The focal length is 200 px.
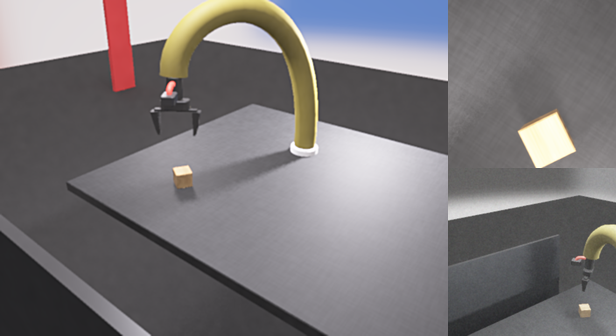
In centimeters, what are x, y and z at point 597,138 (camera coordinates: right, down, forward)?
(8.4, 6.8, 24.8)

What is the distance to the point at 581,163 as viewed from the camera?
0.25 meters

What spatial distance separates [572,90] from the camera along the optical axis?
0.833 feet

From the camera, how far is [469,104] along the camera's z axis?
0.27 meters

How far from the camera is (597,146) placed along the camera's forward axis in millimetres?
247

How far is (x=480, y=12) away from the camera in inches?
10.74

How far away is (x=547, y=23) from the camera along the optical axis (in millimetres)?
261

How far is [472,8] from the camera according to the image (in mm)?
274

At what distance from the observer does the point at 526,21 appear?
26.5 centimetres

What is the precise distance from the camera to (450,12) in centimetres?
27.8
